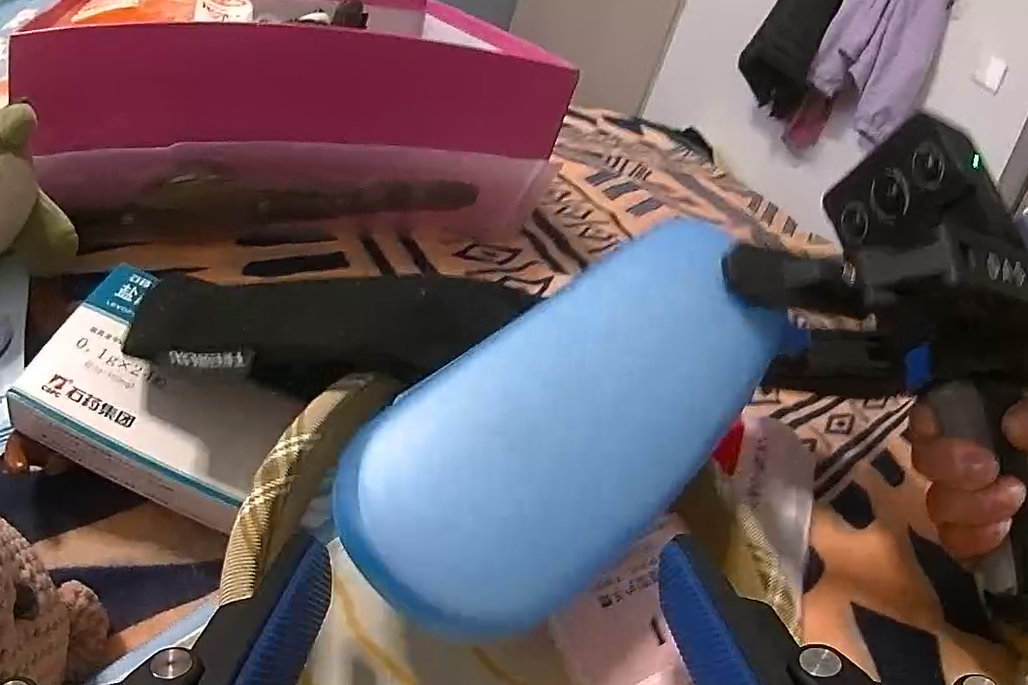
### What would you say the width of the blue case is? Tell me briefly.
0.055 m

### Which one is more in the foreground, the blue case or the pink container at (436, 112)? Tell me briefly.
The blue case is closer.

